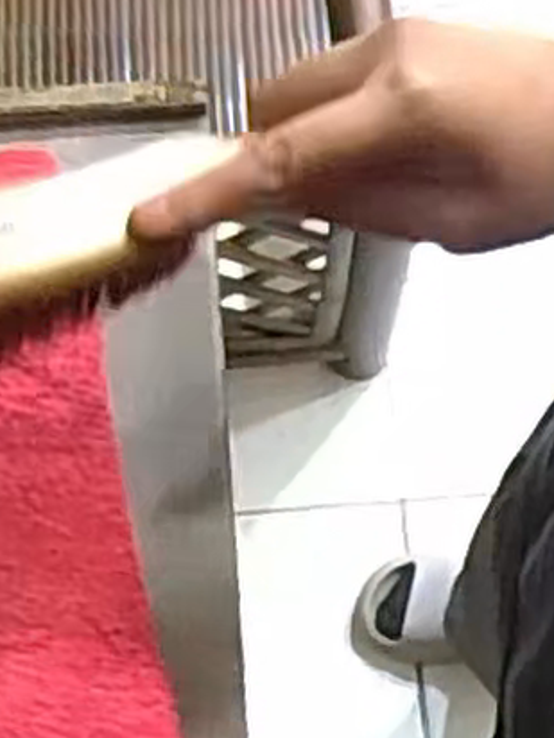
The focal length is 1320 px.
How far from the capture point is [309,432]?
1358mm

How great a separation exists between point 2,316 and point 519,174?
150 mm

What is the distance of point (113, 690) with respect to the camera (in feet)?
1.32

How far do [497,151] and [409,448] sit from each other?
96.8 centimetres

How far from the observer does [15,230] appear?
0.35m

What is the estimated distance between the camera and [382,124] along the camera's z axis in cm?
36.4

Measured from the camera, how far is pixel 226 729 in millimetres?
428

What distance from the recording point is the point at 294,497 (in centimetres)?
134.7

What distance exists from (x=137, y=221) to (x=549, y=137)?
4.68 inches

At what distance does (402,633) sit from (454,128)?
979mm

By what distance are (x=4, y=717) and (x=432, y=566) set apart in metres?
0.94

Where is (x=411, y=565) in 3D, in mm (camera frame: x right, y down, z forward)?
(134, 196, 1305)

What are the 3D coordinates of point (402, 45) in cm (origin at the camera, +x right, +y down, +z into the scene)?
(3.4, -8.8, 36.7)

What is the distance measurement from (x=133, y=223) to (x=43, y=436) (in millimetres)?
96

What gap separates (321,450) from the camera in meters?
1.35

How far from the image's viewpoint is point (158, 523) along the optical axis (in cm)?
44.6

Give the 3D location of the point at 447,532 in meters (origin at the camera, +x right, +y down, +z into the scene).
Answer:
(0.168, 0.163, 1.297)

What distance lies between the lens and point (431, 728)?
50.24 inches
